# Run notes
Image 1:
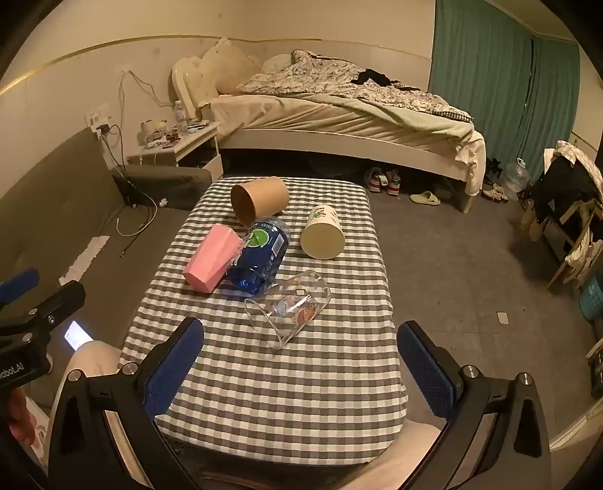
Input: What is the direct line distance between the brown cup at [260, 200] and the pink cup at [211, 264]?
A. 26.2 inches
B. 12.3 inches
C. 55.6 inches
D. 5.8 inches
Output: D. 5.8 inches
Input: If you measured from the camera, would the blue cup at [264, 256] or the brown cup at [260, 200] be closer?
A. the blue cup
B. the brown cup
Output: A. the blue cup
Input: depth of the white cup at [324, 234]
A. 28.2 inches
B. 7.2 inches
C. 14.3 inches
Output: C. 14.3 inches
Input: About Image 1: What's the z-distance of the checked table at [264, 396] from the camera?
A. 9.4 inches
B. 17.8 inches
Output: A. 9.4 inches
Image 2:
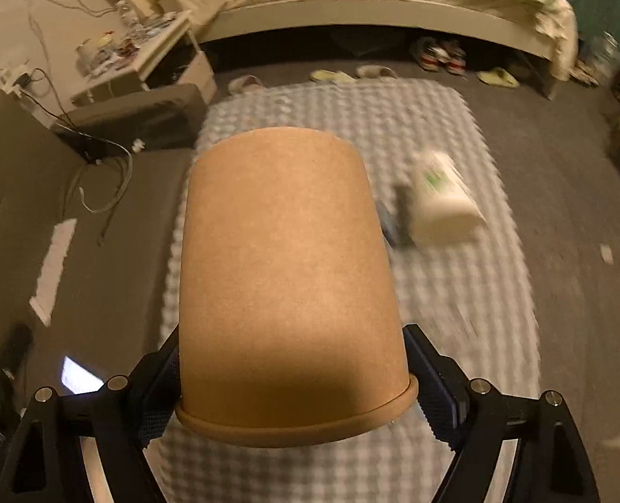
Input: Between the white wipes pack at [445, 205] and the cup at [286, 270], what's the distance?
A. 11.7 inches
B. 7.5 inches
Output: B. 7.5 inches
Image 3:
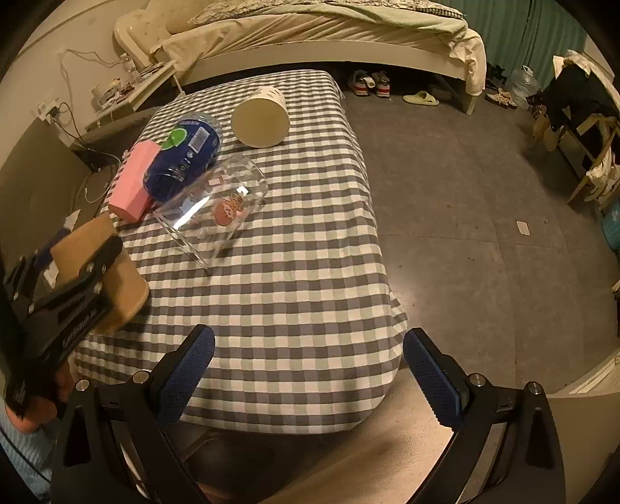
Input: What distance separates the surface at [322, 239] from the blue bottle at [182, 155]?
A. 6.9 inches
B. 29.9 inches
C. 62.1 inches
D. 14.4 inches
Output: A. 6.9 inches
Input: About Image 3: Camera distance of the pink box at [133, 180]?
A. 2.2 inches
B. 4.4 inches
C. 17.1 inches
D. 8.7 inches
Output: D. 8.7 inches
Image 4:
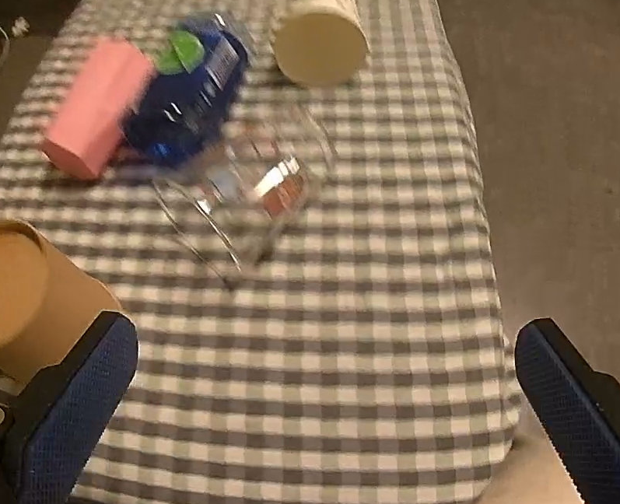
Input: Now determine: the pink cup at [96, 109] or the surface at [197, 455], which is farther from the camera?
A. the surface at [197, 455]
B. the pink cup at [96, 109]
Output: B. the pink cup at [96, 109]
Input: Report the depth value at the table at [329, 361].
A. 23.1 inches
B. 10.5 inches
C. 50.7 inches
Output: B. 10.5 inches
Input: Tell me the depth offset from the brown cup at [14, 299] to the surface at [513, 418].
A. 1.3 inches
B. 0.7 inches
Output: A. 1.3 inches
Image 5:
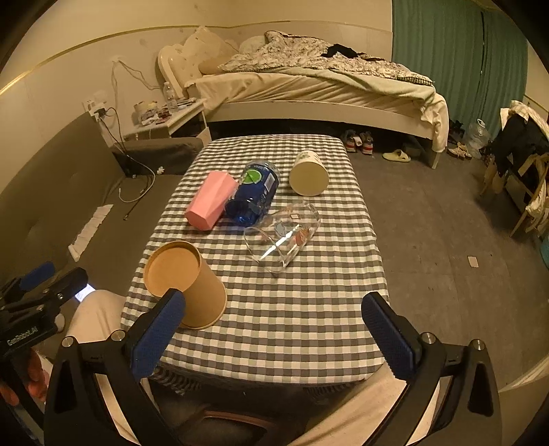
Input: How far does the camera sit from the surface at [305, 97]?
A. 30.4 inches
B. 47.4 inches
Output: B. 47.4 inches
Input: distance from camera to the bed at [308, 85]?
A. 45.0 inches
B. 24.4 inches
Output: A. 45.0 inches
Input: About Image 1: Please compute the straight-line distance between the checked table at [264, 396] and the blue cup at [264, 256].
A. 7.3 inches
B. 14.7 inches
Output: A. 7.3 inches
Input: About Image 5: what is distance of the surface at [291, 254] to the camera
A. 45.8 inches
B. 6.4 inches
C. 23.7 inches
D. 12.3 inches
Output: D. 12.3 inches
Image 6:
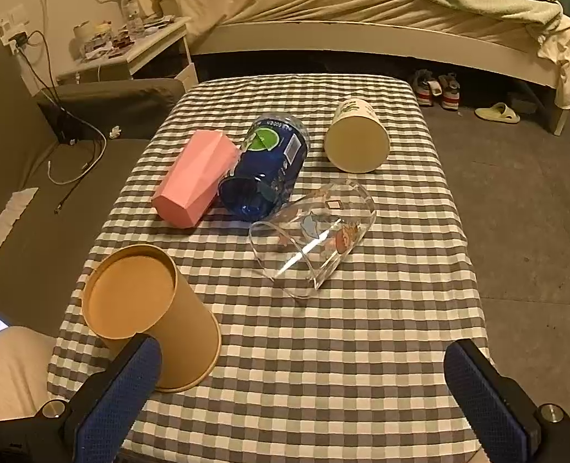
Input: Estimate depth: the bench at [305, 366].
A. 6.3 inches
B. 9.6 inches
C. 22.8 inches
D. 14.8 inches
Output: B. 9.6 inches
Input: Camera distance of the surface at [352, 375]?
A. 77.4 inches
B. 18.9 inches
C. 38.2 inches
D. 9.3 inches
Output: D. 9.3 inches
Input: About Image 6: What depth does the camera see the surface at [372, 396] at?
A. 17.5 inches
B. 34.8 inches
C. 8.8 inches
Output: C. 8.8 inches
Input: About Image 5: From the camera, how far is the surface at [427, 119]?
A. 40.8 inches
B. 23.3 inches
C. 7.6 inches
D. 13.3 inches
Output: A. 40.8 inches
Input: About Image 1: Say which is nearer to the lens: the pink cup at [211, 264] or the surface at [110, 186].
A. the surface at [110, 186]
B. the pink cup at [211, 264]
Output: B. the pink cup at [211, 264]
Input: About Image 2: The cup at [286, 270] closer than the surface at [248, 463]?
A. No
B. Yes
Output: B. Yes
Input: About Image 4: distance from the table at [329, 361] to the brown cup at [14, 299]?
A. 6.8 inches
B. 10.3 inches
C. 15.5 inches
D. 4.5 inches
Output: A. 6.8 inches
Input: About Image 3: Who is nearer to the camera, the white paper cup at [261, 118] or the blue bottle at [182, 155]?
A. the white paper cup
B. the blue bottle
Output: B. the blue bottle
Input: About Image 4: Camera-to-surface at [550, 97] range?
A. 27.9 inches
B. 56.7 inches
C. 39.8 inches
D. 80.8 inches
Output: C. 39.8 inches
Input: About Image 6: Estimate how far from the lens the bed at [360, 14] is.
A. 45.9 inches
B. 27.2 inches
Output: A. 45.9 inches
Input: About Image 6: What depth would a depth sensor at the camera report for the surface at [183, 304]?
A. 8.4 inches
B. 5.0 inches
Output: A. 8.4 inches
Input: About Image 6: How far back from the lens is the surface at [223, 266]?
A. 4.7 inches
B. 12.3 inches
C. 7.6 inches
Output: B. 12.3 inches
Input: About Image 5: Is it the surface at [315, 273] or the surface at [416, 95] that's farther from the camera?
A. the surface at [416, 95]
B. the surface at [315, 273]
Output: A. the surface at [416, 95]
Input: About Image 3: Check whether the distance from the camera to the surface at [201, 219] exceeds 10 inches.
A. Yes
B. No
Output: B. No
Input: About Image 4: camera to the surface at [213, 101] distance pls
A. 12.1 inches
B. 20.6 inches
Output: A. 12.1 inches
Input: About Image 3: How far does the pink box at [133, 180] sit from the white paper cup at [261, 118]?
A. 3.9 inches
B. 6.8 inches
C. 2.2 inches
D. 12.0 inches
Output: B. 6.8 inches
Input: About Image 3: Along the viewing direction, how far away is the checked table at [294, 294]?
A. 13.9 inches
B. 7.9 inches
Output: B. 7.9 inches
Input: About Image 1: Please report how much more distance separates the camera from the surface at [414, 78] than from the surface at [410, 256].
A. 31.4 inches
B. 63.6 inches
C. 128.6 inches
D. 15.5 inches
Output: A. 31.4 inches
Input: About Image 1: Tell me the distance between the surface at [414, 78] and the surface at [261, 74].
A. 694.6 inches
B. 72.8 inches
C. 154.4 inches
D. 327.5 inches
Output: B. 72.8 inches
